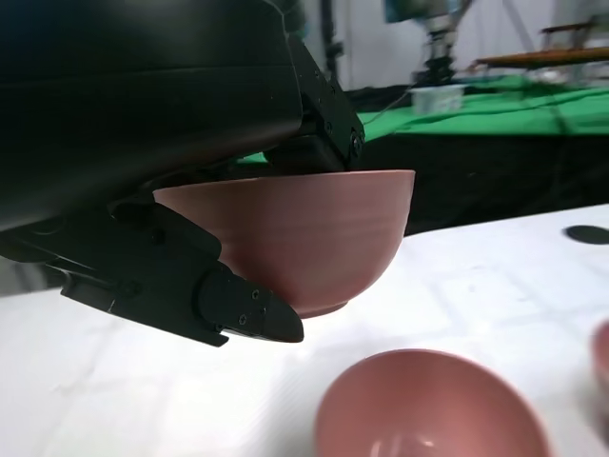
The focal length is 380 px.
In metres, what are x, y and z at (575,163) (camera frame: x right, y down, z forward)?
(0.590, -0.145, 0.829)

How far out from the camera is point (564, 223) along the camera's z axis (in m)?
0.534

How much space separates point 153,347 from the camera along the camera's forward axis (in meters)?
0.386

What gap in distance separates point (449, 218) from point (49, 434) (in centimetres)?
79.1

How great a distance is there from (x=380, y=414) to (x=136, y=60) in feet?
0.833

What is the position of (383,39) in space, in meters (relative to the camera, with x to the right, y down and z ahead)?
(0.364, -0.936, 1.854)

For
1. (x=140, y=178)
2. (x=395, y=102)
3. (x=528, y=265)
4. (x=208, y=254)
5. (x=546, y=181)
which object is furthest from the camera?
(x=395, y=102)

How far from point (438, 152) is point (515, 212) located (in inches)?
9.33

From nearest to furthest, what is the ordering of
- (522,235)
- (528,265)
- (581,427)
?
(581,427)
(528,265)
(522,235)

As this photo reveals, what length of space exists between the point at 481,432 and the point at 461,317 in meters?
0.158

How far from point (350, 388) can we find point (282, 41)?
8.65 inches

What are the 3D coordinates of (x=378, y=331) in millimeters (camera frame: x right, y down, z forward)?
(68, 101, 370)

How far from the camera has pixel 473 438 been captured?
0.752 feet

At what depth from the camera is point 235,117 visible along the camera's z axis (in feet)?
0.229

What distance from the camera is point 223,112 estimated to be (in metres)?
0.068

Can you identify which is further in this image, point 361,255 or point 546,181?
point 546,181

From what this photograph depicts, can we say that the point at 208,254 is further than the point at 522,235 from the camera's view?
No

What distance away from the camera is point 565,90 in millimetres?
986

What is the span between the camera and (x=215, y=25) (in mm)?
66

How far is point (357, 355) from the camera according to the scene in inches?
13.38

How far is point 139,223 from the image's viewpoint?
0.292 feet

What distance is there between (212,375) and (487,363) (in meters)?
0.239

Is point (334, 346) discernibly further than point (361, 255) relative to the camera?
Yes
